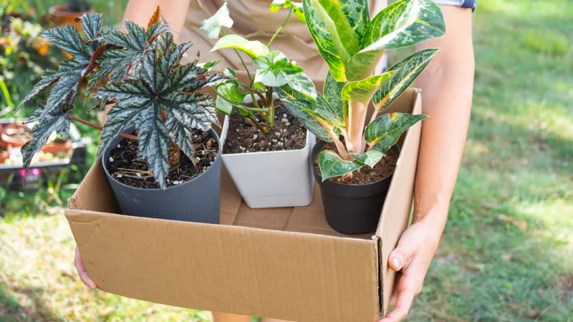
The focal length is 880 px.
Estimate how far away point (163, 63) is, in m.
0.956
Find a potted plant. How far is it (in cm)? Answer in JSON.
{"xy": [141, 111], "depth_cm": 94.9}
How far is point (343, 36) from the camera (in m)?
0.936
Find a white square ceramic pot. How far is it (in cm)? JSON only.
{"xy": [271, 174], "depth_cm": 109.4}
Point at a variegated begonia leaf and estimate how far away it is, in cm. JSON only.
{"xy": [62, 82], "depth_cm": 98.9}
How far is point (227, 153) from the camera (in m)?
1.101
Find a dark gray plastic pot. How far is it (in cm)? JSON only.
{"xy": [172, 197], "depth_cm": 100.5}
